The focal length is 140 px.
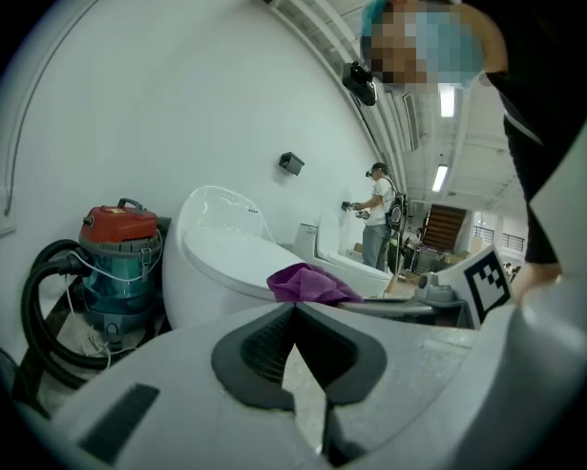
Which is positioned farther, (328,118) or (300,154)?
(328,118)

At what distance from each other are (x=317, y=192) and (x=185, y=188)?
1.187m

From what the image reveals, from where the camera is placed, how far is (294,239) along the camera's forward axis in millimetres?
1377

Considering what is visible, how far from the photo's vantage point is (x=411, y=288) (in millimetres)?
2989

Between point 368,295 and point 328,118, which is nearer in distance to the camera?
point 368,295

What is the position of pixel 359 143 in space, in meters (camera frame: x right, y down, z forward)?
(1.047, -1.453, 1.945)

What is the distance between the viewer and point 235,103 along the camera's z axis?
72.0 centimetres

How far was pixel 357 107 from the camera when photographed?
1588 mm

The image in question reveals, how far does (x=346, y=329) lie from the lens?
0.064 metres

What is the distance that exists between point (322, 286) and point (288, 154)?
1114mm

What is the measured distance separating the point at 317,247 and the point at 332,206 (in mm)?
882

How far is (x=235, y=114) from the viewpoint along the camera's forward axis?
0.747 metres

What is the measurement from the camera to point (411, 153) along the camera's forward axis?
7.727 feet

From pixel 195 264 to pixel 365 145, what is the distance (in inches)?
111.01

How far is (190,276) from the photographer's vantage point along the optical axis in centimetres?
25.1

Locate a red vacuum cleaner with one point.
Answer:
(117, 258)

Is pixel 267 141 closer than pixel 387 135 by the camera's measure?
Yes

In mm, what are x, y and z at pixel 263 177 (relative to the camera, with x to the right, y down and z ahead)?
(-222, -433, 1021)
